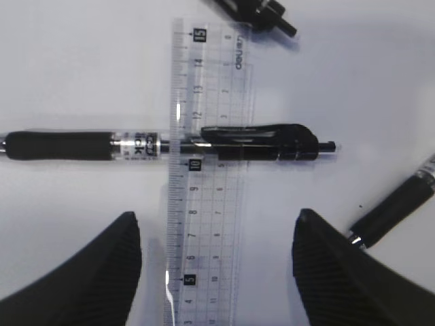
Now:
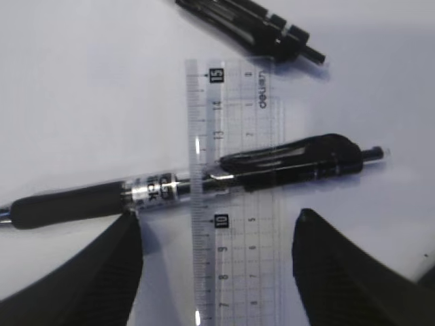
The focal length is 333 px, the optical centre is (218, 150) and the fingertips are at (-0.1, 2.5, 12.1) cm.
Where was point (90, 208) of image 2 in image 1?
[81, 151]
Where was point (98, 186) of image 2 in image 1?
[90, 133]
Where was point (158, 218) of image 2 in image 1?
[140, 168]
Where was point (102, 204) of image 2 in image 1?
[92, 149]
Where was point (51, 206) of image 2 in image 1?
[44, 142]
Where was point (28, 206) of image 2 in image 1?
[23, 139]
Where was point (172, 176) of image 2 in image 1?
[157, 136]
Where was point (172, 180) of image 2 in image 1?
[157, 140]
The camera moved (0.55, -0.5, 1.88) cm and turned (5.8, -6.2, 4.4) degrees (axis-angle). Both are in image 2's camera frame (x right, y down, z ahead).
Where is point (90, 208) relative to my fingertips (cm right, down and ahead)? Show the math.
Same point in image 1: (81, 151)
Lens distortion: small
Corrected for the turn = (81, 151) rotated by (-5.8, 6.2, -4.4) degrees = (122, 193)
Disparity in x = 122 − 90 = 32 px
Pixels from centre = 122 − 218 = -96 px
Depth = (focal length × move right − pixels from centre × move ahead) ÷ disparity = (333 × 0.55 − (-96) × 1.88) ÷ 32 = (183.15 − (-180.48)) ÷ 32 = 363.63 ÷ 32 = 11.4 cm
Right of the camera = (x − centre x) × depth ÷ focal length = (90 − 218) × 11.4 ÷ 333 = -4.4 cm
Down from the camera = (y − centre y) × depth ÷ focal length = (208 − 150) × 11.4 ÷ 333 = 2.0 cm
Offset = (right, down, depth) − fingertips = (-4.4, 2.0, 11.4) − (-0.1, 2.5, 12.1) = (-4.3, -0.5, -0.7) cm
Between the fingers? maybe
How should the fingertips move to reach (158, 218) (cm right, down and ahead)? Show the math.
Same point in image 1: (140, 168)
Lens distortion: small
Corrected for the turn = (140, 168) rotated by (-5.8, 6.2, -4.4) degrees = (179, 206)
Disparity in x = 179 − 158 = 21 px
Pixels from centre = 179 − 218 = -39 px
Depth = (focal length × move right − pixels from centre × move ahead) ÷ disparity = (333 × 0.55 − (-39) × 1.88) ÷ 21 = (183.15 − (-73.32)) ÷ 21 = 256.47 ÷ 21 = 12.2 cm
Right of the camera = (x − centre x) × depth ÷ focal length = (158 − 218) × 12.2 ÷ 333 = -2.2 cm
Down from the camera = (y − centre y) × depth ÷ focal length = (218 − 150) × 12.2 ÷ 333 = 2.5 cm
Offset = (right, down, depth) − fingertips = (-2.2, 2.5, 12.2) − (-0.1, 2.5, 12.1) = (-2.1, 0.0, 0.1) cm
Between the fingers? maybe
